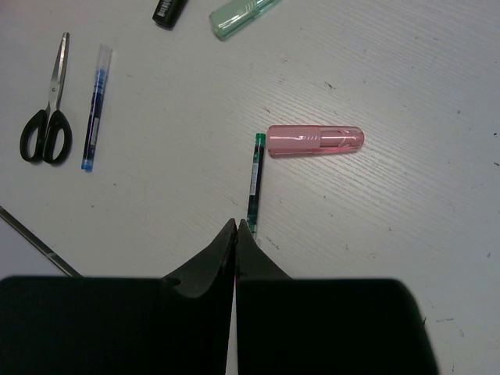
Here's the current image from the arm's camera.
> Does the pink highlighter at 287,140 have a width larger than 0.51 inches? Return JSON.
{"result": true}
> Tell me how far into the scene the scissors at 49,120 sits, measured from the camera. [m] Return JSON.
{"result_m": 0.350}
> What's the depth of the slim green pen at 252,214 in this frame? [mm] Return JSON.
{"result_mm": 282}
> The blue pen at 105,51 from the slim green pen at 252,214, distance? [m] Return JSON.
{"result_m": 0.254}
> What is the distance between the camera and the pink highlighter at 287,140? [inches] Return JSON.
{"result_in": 10.8}
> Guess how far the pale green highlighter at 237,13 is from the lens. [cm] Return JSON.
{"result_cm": 30.3}
